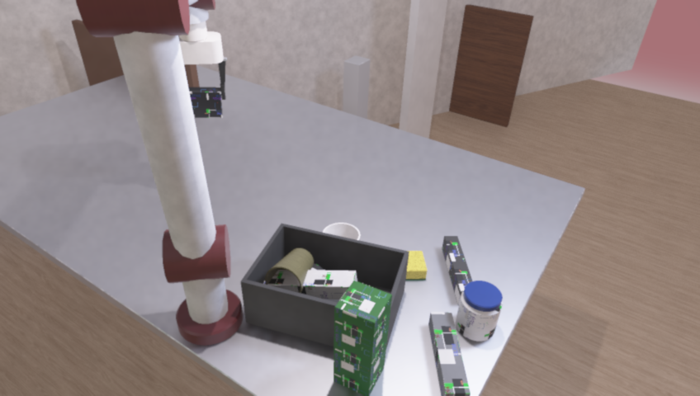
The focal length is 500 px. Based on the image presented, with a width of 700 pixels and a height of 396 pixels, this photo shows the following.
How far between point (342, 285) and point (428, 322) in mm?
217

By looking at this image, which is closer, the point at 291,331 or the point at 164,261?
the point at 164,261

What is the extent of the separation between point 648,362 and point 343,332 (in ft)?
6.168

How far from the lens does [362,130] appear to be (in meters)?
1.795

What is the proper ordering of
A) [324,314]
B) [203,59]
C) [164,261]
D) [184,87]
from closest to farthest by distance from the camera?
1. [184,87]
2. [164,261]
3. [324,314]
4. [203,59]

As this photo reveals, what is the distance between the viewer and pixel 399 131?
1798mm

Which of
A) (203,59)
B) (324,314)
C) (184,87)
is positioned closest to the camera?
(184,87)

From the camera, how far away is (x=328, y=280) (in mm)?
1007

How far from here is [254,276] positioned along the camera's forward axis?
1029mm

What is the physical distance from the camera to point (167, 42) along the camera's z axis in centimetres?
63.2

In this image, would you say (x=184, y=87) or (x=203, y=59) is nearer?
(x=184, y=87)

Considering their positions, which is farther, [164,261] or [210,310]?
[210,310]

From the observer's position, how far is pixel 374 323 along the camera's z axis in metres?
0.802

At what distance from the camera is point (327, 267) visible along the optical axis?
116.5 cm

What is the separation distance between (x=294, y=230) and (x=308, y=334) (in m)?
0.240

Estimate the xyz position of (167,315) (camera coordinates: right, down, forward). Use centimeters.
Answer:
(-39.1, 25.2, 106.4)

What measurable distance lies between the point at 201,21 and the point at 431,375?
88.1 centimetres

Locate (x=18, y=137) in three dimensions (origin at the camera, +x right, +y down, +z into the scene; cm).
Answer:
(-112.1, -20.5, 168.2)

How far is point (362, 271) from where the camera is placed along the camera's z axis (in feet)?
3.729

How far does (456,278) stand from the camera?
1.129 meters

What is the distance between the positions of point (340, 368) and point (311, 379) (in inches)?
2.90

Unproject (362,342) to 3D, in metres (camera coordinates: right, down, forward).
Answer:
(0.022, 0.245, 0.841)

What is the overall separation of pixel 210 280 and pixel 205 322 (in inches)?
4.30
